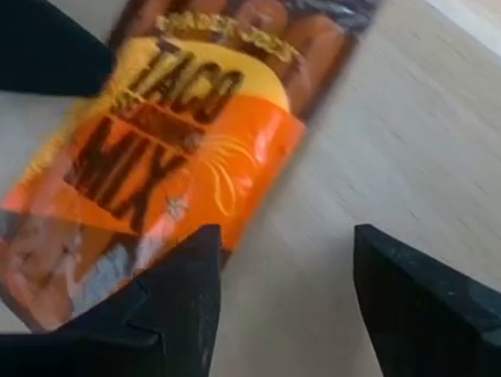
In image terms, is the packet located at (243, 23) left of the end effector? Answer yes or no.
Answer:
Yes.
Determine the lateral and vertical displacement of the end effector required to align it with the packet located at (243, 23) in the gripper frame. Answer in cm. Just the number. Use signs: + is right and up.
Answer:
[-1.2, 5.1]
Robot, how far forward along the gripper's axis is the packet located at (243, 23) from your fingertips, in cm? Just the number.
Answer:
2.7
